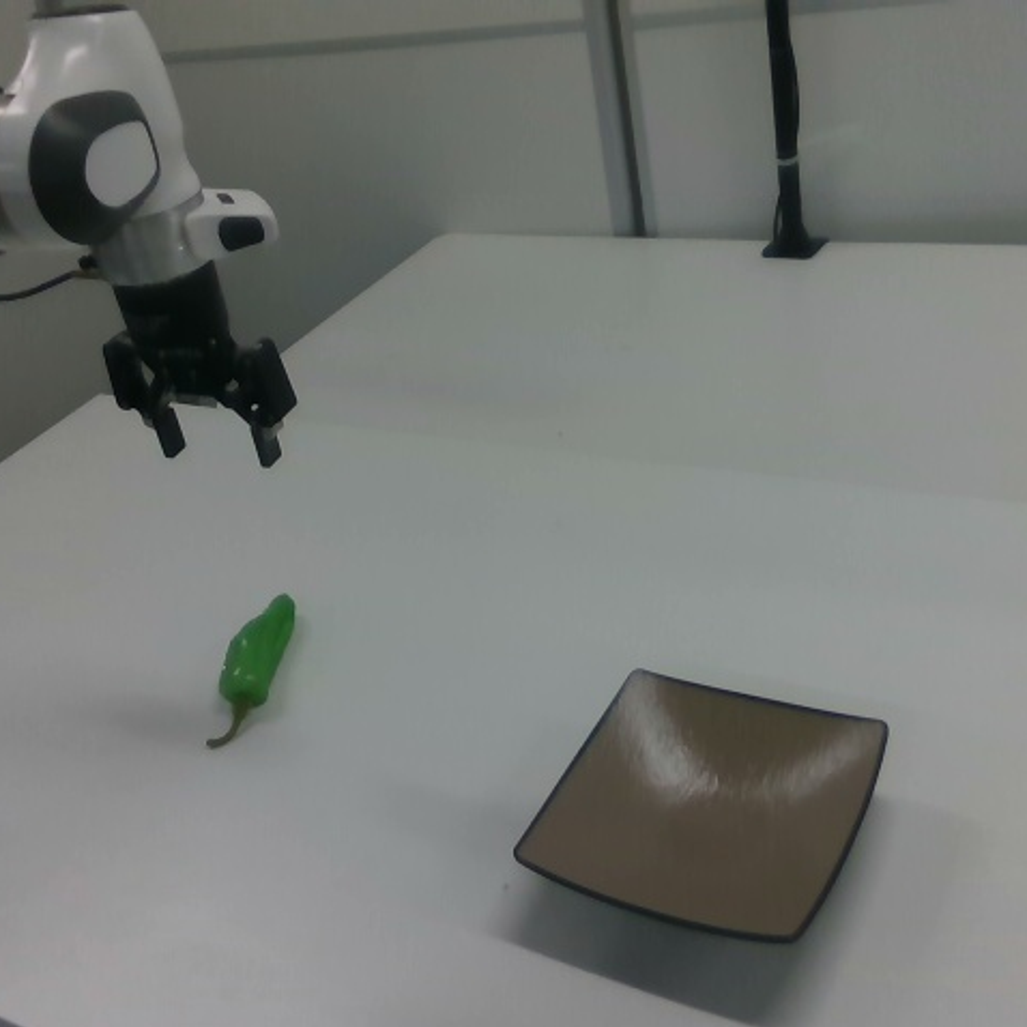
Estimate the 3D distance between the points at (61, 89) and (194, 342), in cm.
20.9
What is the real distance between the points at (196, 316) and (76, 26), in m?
0.21
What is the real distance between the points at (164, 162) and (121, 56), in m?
0.07
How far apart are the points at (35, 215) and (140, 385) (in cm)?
26.8
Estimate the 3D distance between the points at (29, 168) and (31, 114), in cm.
3.6
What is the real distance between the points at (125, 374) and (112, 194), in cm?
23.2
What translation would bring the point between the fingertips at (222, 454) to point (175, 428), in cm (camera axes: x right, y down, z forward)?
-4.1, -2.2, 1.0
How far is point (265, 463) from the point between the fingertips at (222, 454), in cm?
5.0
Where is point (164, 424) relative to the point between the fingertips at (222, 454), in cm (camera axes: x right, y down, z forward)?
-4.6, -2.4, -0.3
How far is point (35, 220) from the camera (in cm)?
80.1
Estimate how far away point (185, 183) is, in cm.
91.4
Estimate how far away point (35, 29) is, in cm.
83.8
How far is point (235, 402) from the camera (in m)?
0.99
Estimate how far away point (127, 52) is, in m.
0.85
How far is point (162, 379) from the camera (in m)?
1.00
